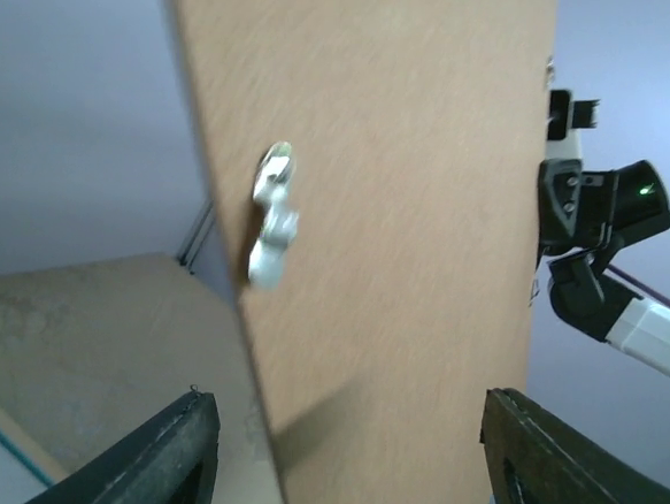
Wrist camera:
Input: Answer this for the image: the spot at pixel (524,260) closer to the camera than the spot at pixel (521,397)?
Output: No
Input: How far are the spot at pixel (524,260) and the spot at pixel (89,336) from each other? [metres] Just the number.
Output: 0.557
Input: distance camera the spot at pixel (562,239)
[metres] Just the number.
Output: 0.345
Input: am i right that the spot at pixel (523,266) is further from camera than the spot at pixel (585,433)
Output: No
